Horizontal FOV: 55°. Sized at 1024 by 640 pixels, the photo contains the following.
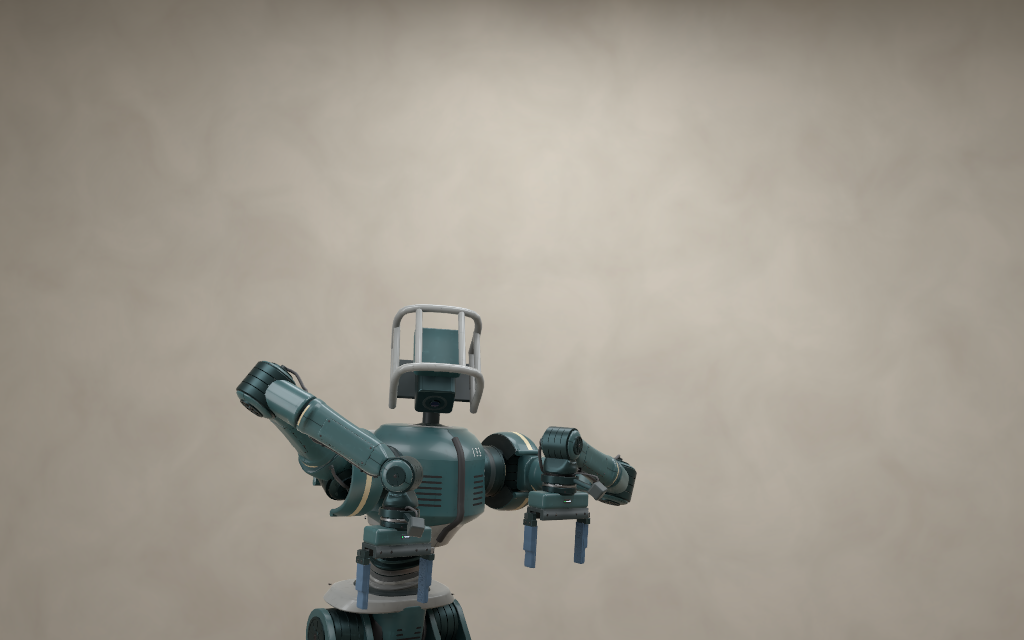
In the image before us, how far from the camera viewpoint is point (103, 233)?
408.8 centimetres

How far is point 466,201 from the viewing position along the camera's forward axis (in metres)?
3.945

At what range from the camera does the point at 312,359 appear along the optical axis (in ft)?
12.980

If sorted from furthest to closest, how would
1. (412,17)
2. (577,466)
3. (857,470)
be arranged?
1. (412,17)
2. (857,470)
3. (577,466)

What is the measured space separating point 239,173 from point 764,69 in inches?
85.71

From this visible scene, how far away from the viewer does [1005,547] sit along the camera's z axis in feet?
11.932

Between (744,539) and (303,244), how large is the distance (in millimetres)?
2108

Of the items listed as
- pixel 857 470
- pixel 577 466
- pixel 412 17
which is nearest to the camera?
pixel 577 466

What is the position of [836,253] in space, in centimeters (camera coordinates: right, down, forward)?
(126.0, -25.8, 378.3)

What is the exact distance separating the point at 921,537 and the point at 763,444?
67.2 centimetres

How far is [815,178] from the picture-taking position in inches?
150.15

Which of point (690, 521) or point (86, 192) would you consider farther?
point (86, 192)

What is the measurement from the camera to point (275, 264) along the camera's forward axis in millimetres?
4003

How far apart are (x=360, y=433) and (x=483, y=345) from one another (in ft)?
7.293

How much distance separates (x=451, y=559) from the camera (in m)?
3.837

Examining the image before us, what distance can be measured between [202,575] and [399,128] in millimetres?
1981

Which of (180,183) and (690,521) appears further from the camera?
(180,183)

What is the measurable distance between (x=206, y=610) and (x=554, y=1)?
2.838 metres

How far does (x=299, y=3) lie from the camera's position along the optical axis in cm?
408.3

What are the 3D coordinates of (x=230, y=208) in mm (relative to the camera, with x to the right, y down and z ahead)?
(-1168, -463, 4042)

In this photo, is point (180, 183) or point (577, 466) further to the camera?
point (180, 183)

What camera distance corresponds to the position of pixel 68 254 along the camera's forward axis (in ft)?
13.439

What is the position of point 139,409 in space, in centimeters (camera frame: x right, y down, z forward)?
(-153.4, 36.9, 401.2)
